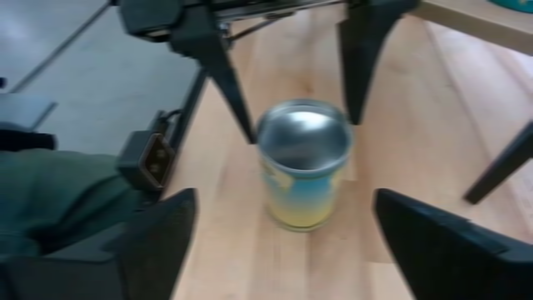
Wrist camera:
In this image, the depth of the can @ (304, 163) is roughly 17 cm.
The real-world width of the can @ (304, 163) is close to 6 cm.
